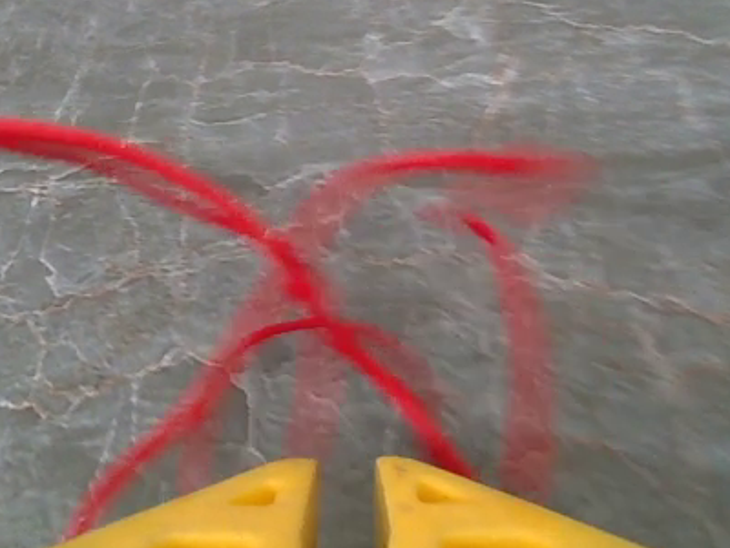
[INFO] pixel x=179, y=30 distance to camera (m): 0.18
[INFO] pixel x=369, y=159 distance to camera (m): 0.15
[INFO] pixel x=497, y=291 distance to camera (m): 0.13
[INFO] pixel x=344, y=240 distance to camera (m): 0.14
